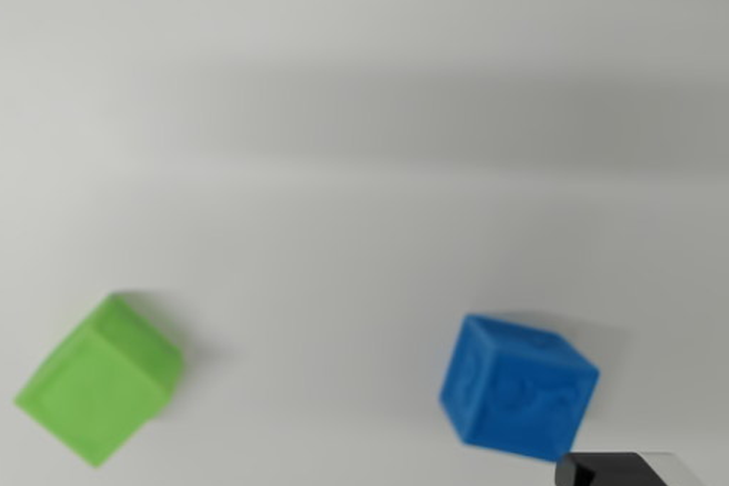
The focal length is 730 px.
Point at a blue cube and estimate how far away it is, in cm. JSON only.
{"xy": [516, 394], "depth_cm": 35.9}
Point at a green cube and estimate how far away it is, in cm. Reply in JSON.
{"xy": [111, 377], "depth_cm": 35.5}
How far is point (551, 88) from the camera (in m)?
0.372
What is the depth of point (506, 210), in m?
0.388
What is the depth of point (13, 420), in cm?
41.6
